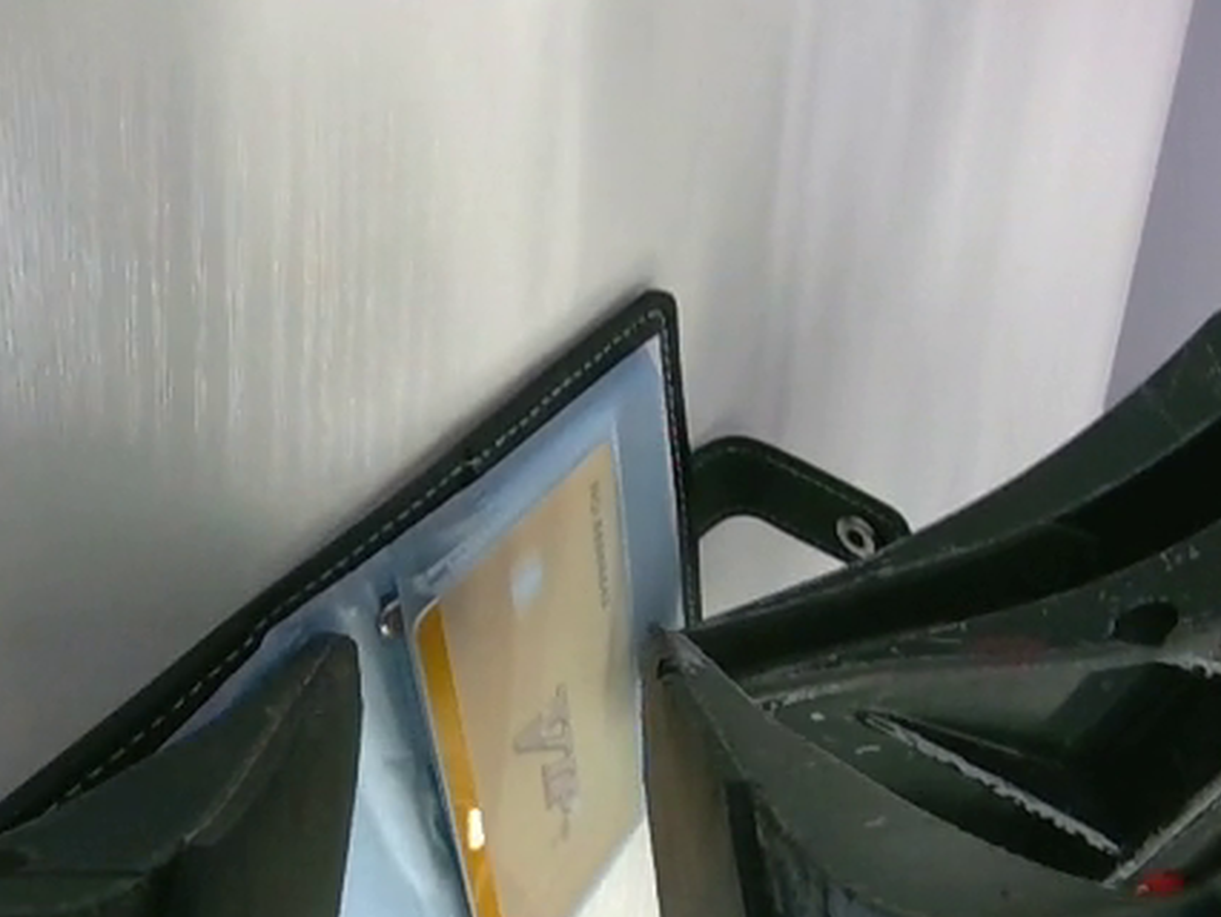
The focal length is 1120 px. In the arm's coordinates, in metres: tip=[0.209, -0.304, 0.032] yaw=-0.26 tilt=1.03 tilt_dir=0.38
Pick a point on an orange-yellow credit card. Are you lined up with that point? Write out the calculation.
Orange-yellow credit card: at (525, 643)
Spot straight below the gripper: (424, 635)
Gap right in the image ≈ 0.024 m
Gap up in the image ≈ -0.010 m
Image right, in the arm's axes = (cos(yaw), sin(yaw)) = (cos(-0.26), sin(-0.26)) = (0.966, -0.257)
Image up, in the arm's axes = (-sin(yaw), cos(yaw)) = (0.257, 0.966)
Move = gap right * image right + gap up * image up = 0.024 * (0.966, -0.257) + (-0.010) * (0.257, 0.966) = (0.021, -0.016) m
New position = tip + move = (0.209, -0.304) + (0.021, -0.016) = (0.230, -0.320) m
Length of the move = sqrt(0.021^2 + (-0.016)^2) = 0.026 m
Lined up (within 0.02 m)? 0.026 >= 0.02, so no
